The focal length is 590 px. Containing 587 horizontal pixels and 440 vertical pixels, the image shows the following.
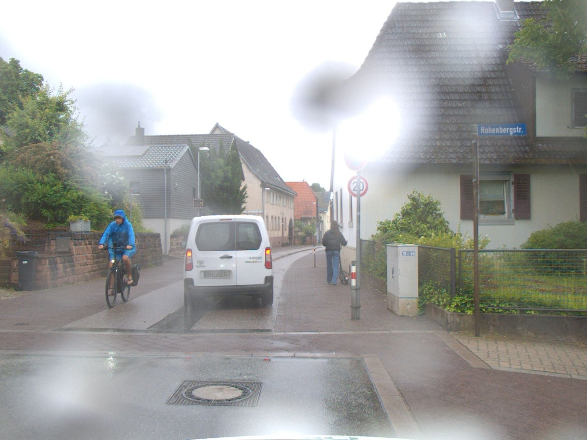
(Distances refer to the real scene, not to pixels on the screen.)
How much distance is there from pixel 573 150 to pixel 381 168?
5.80 metres

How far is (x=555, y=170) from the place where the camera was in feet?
58.1

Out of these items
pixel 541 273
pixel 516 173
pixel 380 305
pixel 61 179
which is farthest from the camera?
pixel 61 179

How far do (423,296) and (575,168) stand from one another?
1014 centimetres

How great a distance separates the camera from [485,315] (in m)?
8.14

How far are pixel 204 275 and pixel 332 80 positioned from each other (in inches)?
164

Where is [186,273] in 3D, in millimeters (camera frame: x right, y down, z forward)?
(-2017, 953, 11103)

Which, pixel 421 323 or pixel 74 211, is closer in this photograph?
pixel 421 323

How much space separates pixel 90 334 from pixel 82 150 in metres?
18.9

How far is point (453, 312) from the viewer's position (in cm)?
832

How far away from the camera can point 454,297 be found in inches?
334

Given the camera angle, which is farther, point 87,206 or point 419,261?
point 87,206

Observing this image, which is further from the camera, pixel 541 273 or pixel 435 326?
pixel 541 273

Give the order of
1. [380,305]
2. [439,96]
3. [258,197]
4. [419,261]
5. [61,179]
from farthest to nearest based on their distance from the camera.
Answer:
[258,197]
[61,179]
[439,96]
[380,305]
[419,261]

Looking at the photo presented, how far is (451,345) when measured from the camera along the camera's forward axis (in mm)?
7060

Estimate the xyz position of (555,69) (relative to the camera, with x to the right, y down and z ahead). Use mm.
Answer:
(6369, -3495, 14515)

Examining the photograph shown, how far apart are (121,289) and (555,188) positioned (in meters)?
12.8

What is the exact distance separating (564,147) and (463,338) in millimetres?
12192

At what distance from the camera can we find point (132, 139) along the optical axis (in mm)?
51649

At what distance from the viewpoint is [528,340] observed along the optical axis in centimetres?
746

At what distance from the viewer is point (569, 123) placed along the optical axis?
18130 mm

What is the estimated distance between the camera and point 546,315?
796 cm

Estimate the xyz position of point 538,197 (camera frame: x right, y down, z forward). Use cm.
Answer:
(724, -64, 1769)
